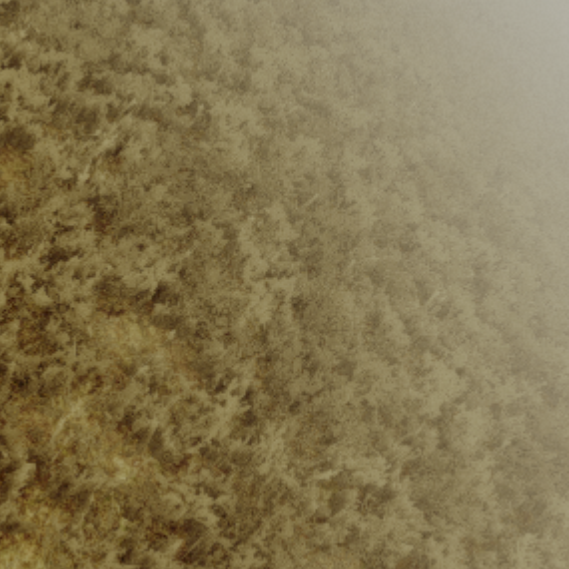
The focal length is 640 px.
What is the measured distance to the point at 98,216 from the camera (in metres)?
5.91

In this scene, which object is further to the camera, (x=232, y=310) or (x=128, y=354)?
(x=232, y=310)

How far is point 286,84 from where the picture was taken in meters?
9.07

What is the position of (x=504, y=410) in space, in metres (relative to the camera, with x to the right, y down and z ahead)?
(2.70, 1.46, 8.24)

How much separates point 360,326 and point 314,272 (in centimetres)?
77

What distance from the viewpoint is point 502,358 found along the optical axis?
8840 mm

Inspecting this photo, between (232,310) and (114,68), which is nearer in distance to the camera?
(232,310)

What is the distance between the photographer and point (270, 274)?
7002mm

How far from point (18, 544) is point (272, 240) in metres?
3.86

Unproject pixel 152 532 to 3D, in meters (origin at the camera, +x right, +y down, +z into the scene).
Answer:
(-0.89, 1.62, 4.77)

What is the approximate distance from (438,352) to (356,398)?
8.14ft

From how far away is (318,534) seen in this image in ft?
18.3

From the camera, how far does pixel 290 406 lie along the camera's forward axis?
20.5 feet

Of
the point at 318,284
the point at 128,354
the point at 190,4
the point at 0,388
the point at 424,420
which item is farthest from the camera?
the point at 190,4

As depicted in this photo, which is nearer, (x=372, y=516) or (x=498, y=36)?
(x=372, y=516)

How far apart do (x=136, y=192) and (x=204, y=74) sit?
130 inches

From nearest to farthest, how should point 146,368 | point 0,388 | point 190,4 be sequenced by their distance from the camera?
point 0,388 → point 146,368 → point 190,4

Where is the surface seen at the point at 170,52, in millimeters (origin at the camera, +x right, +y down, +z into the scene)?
(-1463, -2981, 7800)

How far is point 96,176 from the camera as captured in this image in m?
5.76

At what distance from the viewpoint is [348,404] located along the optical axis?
6775mm

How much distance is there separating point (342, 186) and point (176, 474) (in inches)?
206

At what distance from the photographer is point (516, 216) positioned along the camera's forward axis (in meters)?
12.3

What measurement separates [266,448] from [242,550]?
0.78 metres
